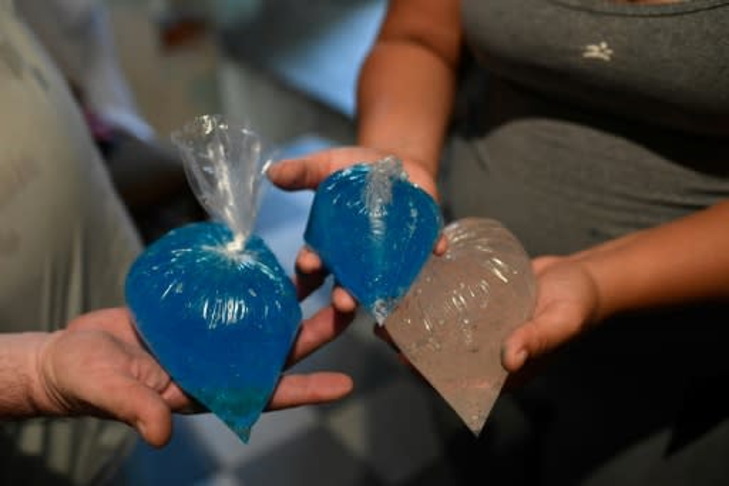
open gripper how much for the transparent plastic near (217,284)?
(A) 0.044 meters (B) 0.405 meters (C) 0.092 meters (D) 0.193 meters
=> (C)
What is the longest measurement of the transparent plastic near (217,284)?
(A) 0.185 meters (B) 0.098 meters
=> (A)
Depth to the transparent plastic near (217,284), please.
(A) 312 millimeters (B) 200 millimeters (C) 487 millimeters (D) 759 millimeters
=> (C)
